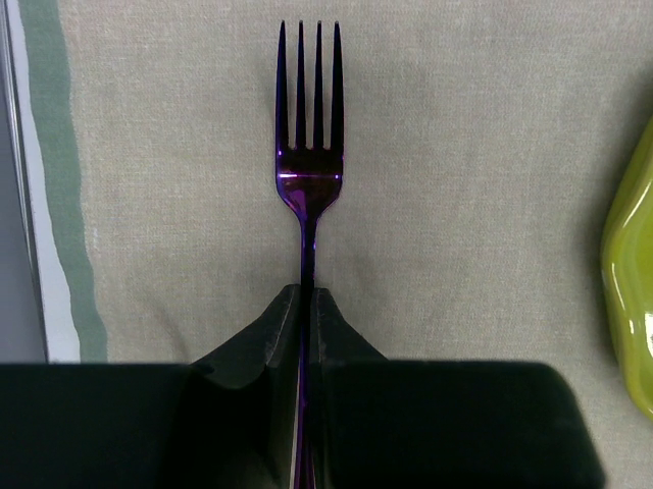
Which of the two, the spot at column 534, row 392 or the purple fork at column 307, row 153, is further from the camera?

purple fork at column 307, row 153

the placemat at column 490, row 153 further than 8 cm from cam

yep

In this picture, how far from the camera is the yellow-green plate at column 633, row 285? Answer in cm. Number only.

12.8

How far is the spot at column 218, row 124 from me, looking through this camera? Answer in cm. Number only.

13.6

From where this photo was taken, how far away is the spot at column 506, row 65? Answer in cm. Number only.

12.5

